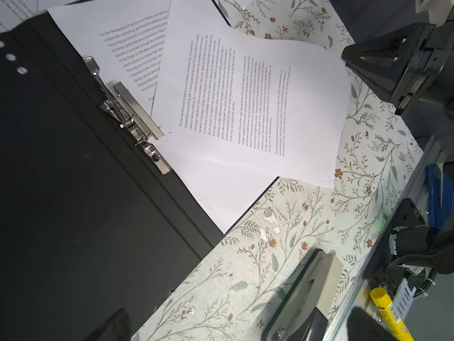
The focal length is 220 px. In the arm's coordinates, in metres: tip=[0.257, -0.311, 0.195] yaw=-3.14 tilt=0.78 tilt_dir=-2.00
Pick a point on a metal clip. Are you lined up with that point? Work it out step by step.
Metal clip: at (120, 104)
Going straight down, the gripper lands at: (177, 276)
Error right in the picture ≈ -0.078 m
Error up in the picture ≈ 0.181 m
Picture right, in the arm's axes = (cos(yaw), sin(yaw)) = (cos(-3.14), sin(-3.14)) = (-1.000, -0.002)
Picture up, in the arm's axes = (-sin(yaw), cos(yaw)) = (0.002, -1.000)
Move = error right * picture right + error up * picture up = -0.078 * (-1.000, -0.002) + 0.181 * (0.002, -1.000) = (0.078, -0.181) m
New position = tip + move = (0.257, -0.311) + (0.078, -0.181) = (0.335, -0.492) m
Distance to move = sqrt(0.078^2 + (-0.181)^2) = 0.197 m
Lined up (within 0.02 m)? 0.197 >= 0.02, so no
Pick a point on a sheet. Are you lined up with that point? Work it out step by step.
Sheet: at (252, 99)
Going straight down, the gripper lands at: (177, 276)
Error right in the picture ≈ 0.097 m
Error up in the picture ≈ 0.239 m
Picture right, in the arm's axes = (cos(yaw), sin(yaw)) = (cos(-3.14), sin(-3.14)) = (-1.000, -0.002)
Picture up, in the arm's axes = (-sin(yaw), cos(yaw)) = (0.002, -1.000)
Move = error right * picture right + error up * picture up = 0.097 * (-1.000, -0.002) + 0.239 * (0.002, -1.000) = (-0.097, -0.239) m
New position = tip + move = (0.257, -0.311) + (-0.097, -0.239) = (0.160, -0.550) m
Distance to move = sqrt((-0.097)^2 + (-0.239)^2) = 0.258 m
Lined up (within 0.02 m)? 0.258 >= 0.02, so no
